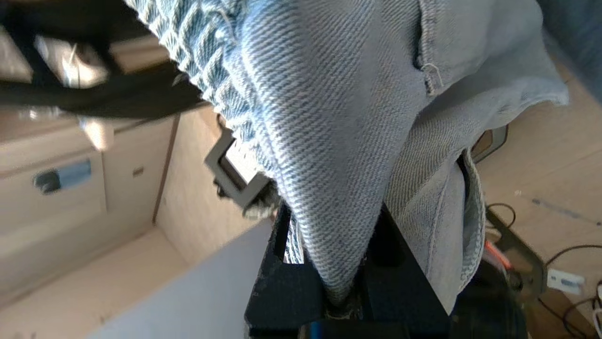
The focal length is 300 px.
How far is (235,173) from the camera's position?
20.47 inches

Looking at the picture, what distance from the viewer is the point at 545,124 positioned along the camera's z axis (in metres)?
0.847

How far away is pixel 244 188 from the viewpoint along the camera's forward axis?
516mm

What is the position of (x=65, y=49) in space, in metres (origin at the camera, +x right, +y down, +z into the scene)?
(-0.170, -0.087, 0.213)

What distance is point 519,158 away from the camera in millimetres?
905

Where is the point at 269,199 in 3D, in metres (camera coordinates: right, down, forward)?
(-0.057, 0.048, 0.517)

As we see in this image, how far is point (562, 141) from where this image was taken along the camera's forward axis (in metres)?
0.834

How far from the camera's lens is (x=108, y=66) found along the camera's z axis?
8.42 inches

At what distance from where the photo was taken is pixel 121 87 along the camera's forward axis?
0.206 metres

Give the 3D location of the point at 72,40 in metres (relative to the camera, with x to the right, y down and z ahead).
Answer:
(-0.166, -0.094, 0.214)

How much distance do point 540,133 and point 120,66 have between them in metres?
1.042

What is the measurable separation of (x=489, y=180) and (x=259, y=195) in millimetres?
818

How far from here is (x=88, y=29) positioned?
0.216 metres

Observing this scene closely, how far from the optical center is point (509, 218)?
955 mm
